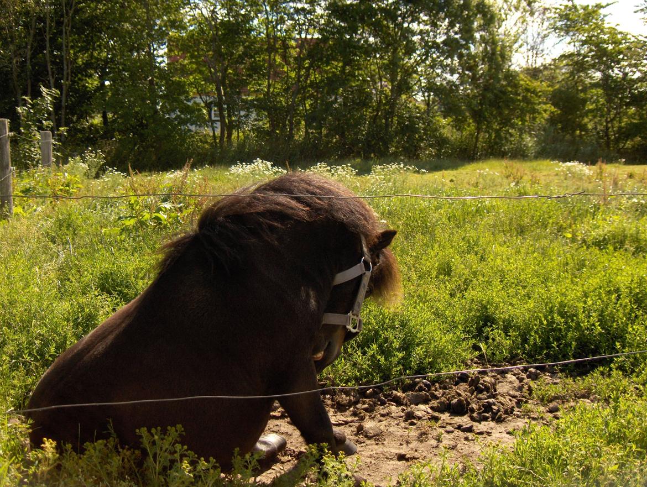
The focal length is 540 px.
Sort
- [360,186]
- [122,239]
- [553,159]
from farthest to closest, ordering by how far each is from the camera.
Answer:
[553,159], [360,186], [122,239]

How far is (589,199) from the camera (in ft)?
28.6

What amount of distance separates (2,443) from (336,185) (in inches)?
89.1

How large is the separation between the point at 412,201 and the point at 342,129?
15.5 m

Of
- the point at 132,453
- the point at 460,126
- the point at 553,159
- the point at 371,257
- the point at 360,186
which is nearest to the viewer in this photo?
the point at 132,453

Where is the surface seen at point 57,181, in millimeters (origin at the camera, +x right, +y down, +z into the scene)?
(-4054, -953, 8211)

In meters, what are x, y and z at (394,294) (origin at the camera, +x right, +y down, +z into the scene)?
(0.45, 0.33, 3.46)

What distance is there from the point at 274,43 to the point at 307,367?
2216 cm

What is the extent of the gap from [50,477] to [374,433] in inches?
86.7

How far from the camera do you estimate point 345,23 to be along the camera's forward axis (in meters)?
22.2

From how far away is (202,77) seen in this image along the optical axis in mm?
23391

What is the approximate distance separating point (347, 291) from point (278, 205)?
2.07ft

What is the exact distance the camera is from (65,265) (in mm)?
5758

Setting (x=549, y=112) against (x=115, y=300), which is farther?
(x=549, y=112)

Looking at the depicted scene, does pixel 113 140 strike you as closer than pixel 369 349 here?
No

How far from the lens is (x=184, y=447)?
2.42 m

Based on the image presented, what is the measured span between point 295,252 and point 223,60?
2201 cm

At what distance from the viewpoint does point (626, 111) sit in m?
24.5

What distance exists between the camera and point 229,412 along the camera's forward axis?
2.70m

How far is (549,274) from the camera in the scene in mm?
5812

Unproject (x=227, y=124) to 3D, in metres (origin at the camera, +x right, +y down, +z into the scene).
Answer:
(-4.25, -5.26, 23.83)

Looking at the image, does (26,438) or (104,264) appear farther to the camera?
(104,264)

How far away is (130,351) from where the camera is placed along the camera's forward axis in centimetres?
260
